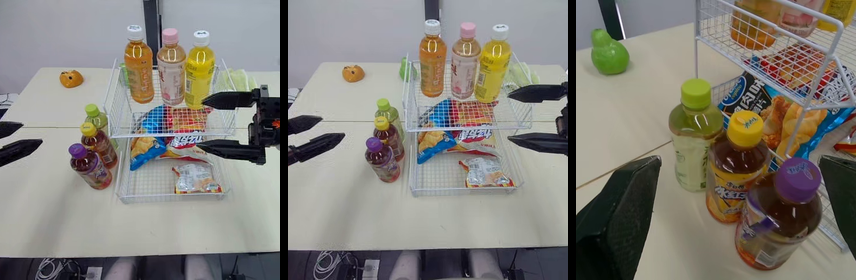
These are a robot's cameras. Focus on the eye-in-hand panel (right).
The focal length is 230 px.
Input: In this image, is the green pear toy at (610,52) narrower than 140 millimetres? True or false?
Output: True.
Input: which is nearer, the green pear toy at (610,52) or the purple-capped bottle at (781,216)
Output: The purple-capped bottle is closest.
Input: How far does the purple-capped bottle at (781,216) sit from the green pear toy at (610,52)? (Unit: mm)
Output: About 468 millimetres, straight-line.
